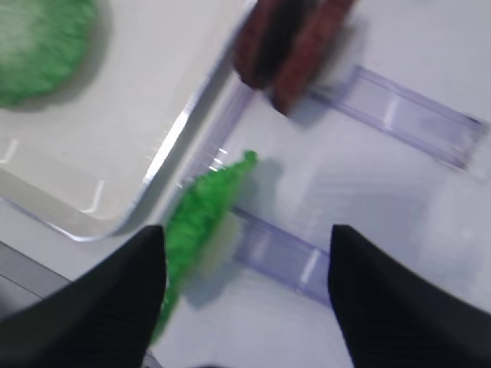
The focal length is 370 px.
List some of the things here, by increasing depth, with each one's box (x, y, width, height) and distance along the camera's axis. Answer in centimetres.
dark red object: [272, 0, 83, 114]; 17.3 cm
dark red object: [233, 0, 51, 89]; 17.9 cm
clear plastic container: [189, 68, 300, 239]; 25.8 cm
green round vegetable: [0, 0, 97, 106]; 26.0 cm
white tray: [0, 0, 246, 240]; 27.3 cm

